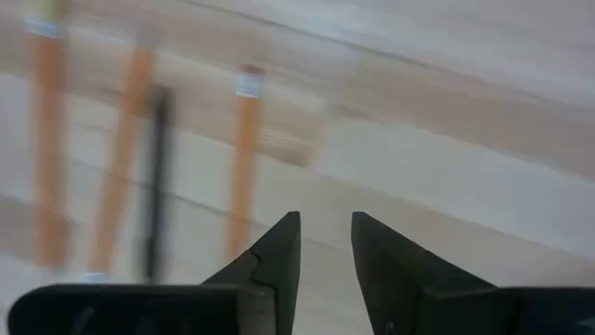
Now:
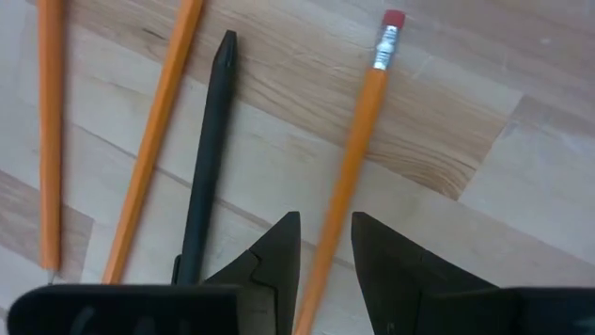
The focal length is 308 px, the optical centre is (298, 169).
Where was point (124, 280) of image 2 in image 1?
[106, 265]
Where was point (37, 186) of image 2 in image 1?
[37, 206]
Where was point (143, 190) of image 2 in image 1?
[114, 195]
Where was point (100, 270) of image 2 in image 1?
[87, 262]
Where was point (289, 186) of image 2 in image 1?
[209, 176]
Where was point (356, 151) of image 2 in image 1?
[243, 147]
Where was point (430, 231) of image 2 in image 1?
[298, 190]
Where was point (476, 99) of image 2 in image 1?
[304, 107]
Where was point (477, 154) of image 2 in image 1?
[312, 139]
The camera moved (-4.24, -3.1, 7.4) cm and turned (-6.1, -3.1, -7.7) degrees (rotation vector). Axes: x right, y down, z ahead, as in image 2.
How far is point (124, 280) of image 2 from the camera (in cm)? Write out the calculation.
Match in image 1: (106, 265)
Lens distortion: small
With the camera's turn undone = (106, 265) rotated by (6.1, 3.1, 7.7) degrees = (124, 204)
Parallax in y = 204 - 280 = -76 px
Pixels from centre = 204 - 169 = 35 px
Depth = (focal length · move down - pixels from centre · move ahead) / parallax = (308 · (-3.1) - 35 · 7.4) / (-76) = (-954.8 - 259) / (-76) = -1213.8 / (-76) = 16.0 cm
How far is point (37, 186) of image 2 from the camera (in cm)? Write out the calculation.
Match in image 1: (37, 206)
Lens distortion: small
With the camera's turn undone = (37, 206) rotated by (6.1, 3.1, 7.7) degrees = (64, 140)
Parallax in y = 140 - 186 = -46 px
Pixels from centre = 140 - 169 = -29 px
Depth = (focal length · move down - pixels from centre · move ahead) / parallax = (308 · (-3.1) - (-29) · 7.4) / (-46) = (-954.8 - (-214.6)) / (-46) = -740.2 / (-46) = 16.1 cm
